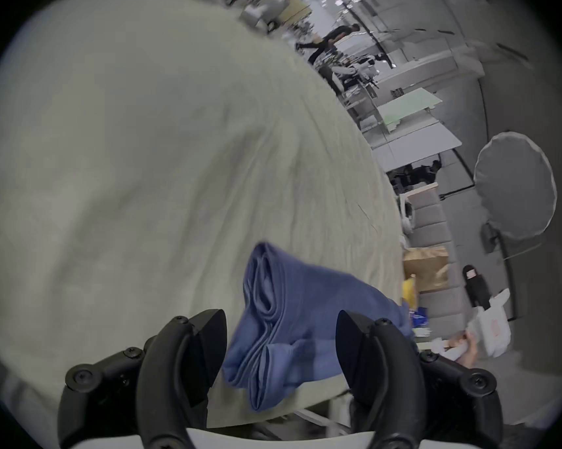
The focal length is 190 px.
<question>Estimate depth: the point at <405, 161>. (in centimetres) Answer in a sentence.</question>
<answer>The point at <405, 161> is at a depth of 252.8 cm.</answer>
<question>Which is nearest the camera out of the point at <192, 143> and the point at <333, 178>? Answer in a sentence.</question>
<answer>Of the point at <192, 143> and the point at <333, 178>, the shallower in depth is the point at <192, 143>.</answer>
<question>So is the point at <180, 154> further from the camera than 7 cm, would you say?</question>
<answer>yes</answer>
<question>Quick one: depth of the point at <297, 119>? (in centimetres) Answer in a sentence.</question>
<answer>The point at <297, 119> sits 30.2 cm from the camera.</answer>
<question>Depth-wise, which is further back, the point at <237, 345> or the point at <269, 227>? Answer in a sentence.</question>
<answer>Checking the point at <237, 345> against the point at <269, 227>, the farther from the camera turns out to be the point at <269, 227>.</answer>
